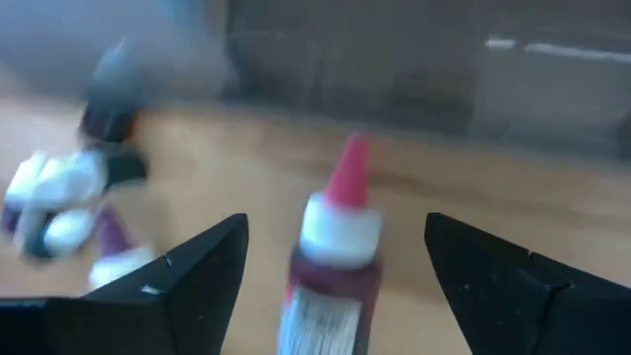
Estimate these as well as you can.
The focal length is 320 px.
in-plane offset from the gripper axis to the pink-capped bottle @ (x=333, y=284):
left 4mm, then down 14mm
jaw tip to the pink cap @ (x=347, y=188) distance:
15mm
